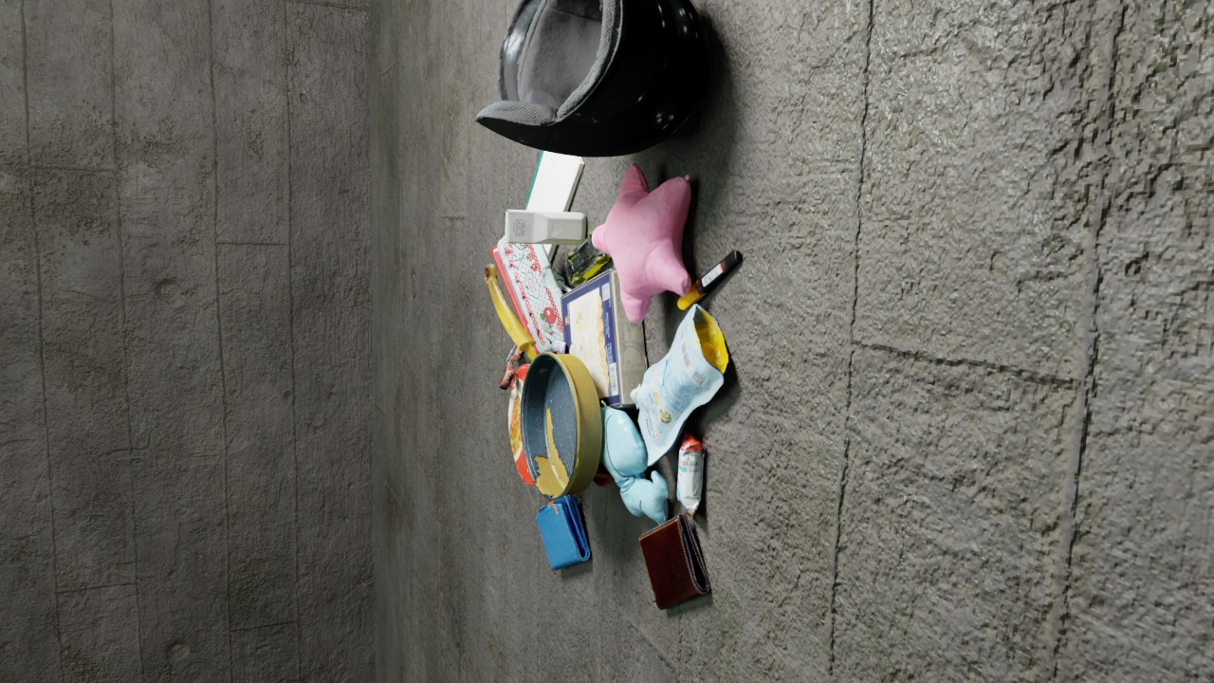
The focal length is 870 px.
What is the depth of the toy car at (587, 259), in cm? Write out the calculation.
Endpoints: (568, 286), (609, 255)
Actual span ≈ 7.3 cm
Apparent span = sqrt((609 - 568)^2 + (286 - 255)^2) = 51 px
Distance = focal length * actual span / apparent span = 870 * 7.3 / 51 = 124.5 cm
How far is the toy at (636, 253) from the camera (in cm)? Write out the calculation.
Endpoints: (634, 163), (636, 323)
Actual span ≈ 18.8 cm
Apparent span = sqrt((636 - 634)^2 + (323 - 163)^2) = 160 px
Distance = focal length * actual span / apparent span = 870 * 18.8 / 160 = 102.2 cm
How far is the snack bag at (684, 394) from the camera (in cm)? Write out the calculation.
Endpoints: (697, 304), (647, 465)
Actual span ≈ 19.5 cm
Apparent span = sqrt((697 - 647)^2 + (465 - 304)^2) = 169 px
Distance = focal length * actual span / apparent span = 870 * 19.5 / 169 = 100.4 cm
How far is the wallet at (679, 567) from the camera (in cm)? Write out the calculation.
Endpoints: (664, 523), (686, 602)
Actual span ≈ 9.9 cm
Apparent span = sqrt((686 - 664)^2 + (602 - 523)^2) = 82 px
Distance = focal length * actual span / apparent span = 870 * 9.9 / 82 = 105.0 cm
